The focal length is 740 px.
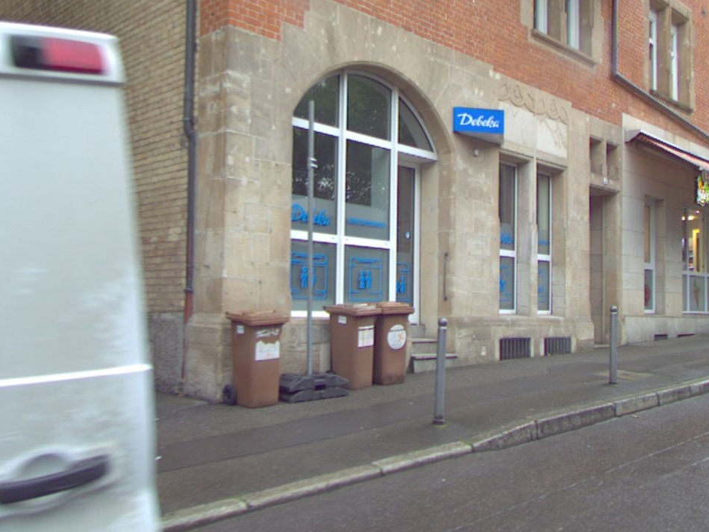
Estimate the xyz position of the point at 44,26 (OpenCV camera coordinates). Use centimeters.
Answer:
(-65, -48, 151)

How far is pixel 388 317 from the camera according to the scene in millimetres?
8630

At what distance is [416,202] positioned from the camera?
1080 cm

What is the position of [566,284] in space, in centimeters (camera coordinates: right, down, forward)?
(350, 30, 1285)

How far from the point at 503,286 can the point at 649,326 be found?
15.3 feet

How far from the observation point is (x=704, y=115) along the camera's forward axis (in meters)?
17.4

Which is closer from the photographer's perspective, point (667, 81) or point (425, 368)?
point (425, 368)

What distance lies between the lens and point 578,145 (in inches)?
517

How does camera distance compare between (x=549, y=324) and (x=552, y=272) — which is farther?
(x=552, y=272)

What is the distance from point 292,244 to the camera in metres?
8.64

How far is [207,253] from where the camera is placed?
7.73 meters

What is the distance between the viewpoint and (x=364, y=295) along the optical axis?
378 inches

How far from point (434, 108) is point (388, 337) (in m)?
3.37

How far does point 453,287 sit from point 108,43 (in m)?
9.14

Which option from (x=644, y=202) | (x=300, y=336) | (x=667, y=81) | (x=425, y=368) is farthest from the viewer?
(x=667, y=81)

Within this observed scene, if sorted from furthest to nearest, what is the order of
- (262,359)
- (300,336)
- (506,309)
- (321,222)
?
(506,309) > (321,222) > (300,336) > (262,359)

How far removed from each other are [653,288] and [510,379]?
317 inches

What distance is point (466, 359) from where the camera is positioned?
10455 millimetres

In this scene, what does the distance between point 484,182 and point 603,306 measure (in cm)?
503

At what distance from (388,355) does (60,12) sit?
23.9ft

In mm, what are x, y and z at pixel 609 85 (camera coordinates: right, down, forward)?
(4592, -3161, 14122)

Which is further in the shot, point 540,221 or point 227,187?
point 540,221

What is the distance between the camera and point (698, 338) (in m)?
14.9
